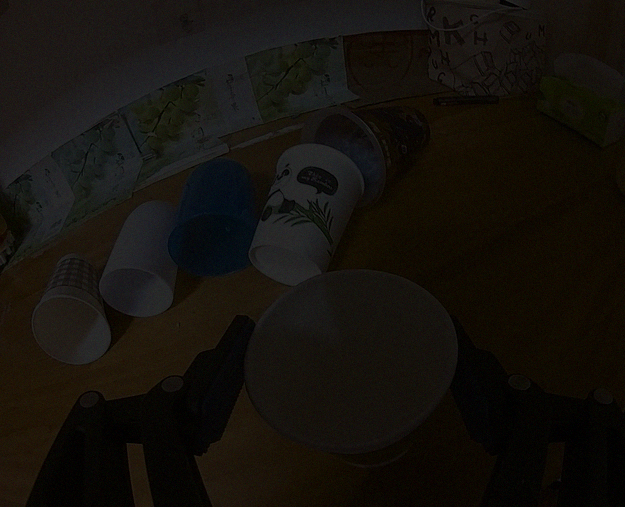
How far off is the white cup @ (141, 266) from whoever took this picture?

19.9 centimeters

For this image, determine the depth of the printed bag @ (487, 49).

33.4 centimeters

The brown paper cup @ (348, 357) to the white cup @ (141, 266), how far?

16.9 centimeters

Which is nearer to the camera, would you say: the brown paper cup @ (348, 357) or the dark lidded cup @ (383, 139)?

the brown paper cup

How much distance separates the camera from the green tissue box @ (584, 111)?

27.1 centimeters

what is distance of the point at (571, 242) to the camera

19.8 centimeters

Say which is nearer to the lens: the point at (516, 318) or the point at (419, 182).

the point at (516, 318)

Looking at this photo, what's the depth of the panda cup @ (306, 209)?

19.7 centimeters

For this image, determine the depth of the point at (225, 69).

40.0 centimeters

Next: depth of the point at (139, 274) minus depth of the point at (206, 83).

-19.4 centimeters

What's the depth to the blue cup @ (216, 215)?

21.4 centimeters

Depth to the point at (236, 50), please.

38.5 centimeters

